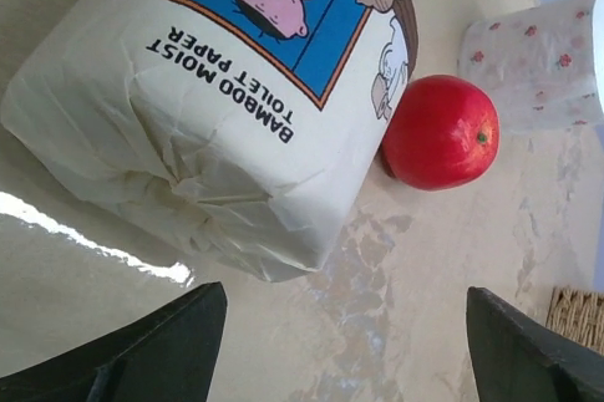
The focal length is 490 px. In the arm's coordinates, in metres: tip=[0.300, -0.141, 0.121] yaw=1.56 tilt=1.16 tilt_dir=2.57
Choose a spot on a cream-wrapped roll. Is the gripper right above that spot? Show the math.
Cream-wrapped roll: pixel (211, 98)
Where the gripper would land: (157, 283)
Offset right in the image ≈ -0.043 m, after correcting for the viewing angle (in raw pixels, the point is right of the landing spot)
Offset up in the image ≈ 0.054 m
Image right, in the arm's axes = (cos(yaw), sin(yaw)) = (cos(1.56), sin(1.56)) = (0.011, 1.000)
Image up, in the arm's axes = (-sin(yaw), cos(yaw)) = (-1.000, 0.011)
Move = offset right × image right + offset up × image up = -0.043 × (0.011, 1.000) + 0.054 × (-1.000, 0.011) = (-0.054, -0.042) m
Target = tip + move = (0.300, -0.141) + (-0.054, -0.042) = (0.246, -0.183) m
Distance to move = √((-0.054)² + (-0.042)²) = 0.068 m
Lined up (within 0.02 m)? 0.068 ≥ 0.02, so no
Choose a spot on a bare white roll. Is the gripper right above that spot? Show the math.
Bare white roll: pixel (546, 62)
Where the gripper would land: (157, 283)
Offset right in the image ≈ 0.269 m
Offset up in the image ≈ 0.163 m
Image right, in the arm's axes = (cos(yaw), sin(yaw)) = (cos(1.56), sin(1.56)) = (0.011, 1.000)
Image up, in the arm's axes = (-sin(yaw), cos(yaw)) = (-1.000, 0.011)
Move = offset right × image right + offset up × image up = 0.269 × (0.011, 1.000) + 0.163 × (-1.000, 0.011) = (-0.160, 0.271) m
Target = tip + move = (0.300, -0.141) + (-0.160, 0.271) = (0.140, 0.130) m
Distance to move = √((-0.160)² + 0.271²) = 0.315 m
Lined up (within 0.02 m)? 0.315 ≥ 0.02, so no
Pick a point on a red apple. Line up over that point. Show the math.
Red apple: pixel (441, 137)
Where the gripper would land: (157, 283)
Offset right in the image ≈ 0.147 m
Offset up in the image ≈ 0.085 m
Image right, in the arm's axes = (cos(yaw), sin(yaw)) = (cos(1.56), sin(1.56)) = (0.011, 1.000)
Image up, in the arm's axes = (-sin(yaw), cos(yaw)) = (-1.000, 0.011)
Move = offset right × image right + offset up × image up = 0.147 × (0.011, 1.000) + 0.085 × (-1.000, 0.011) = (-0.083, 0.148) m
Target = tip + move = (0.300, -0.141) + (-0.083, 0.148) = (0.217, 0.007) m
Distance to move = √((-0.083)² + 0.148²) = 0.170 m
Lined up before moving (within 0.02 m)? 0.170 ≥ 0.02, so no
